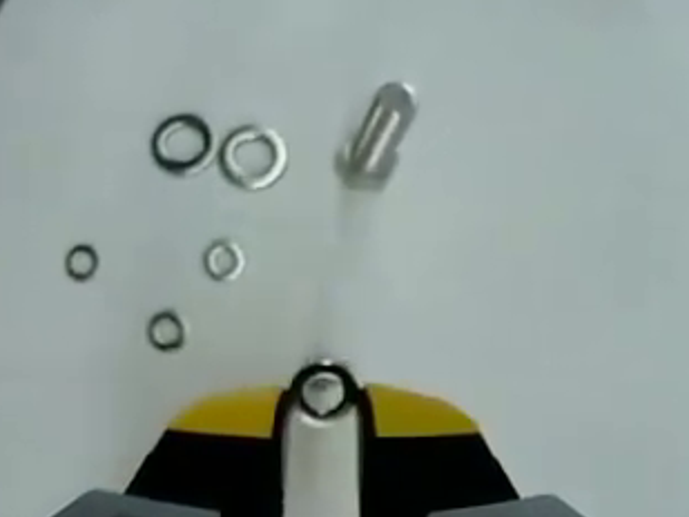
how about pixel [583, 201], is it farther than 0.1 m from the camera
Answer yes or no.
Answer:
yes
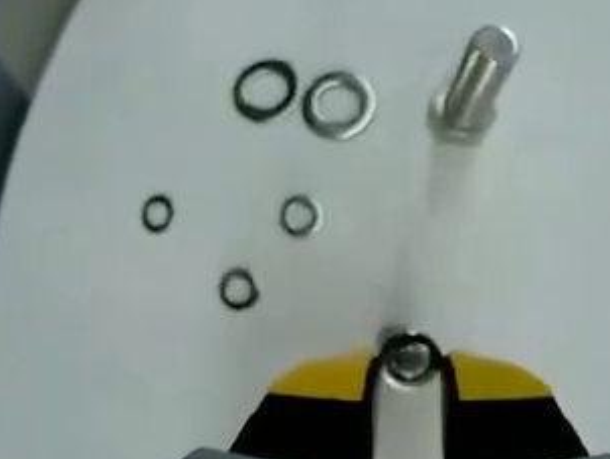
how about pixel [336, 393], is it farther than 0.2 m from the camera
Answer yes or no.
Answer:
no
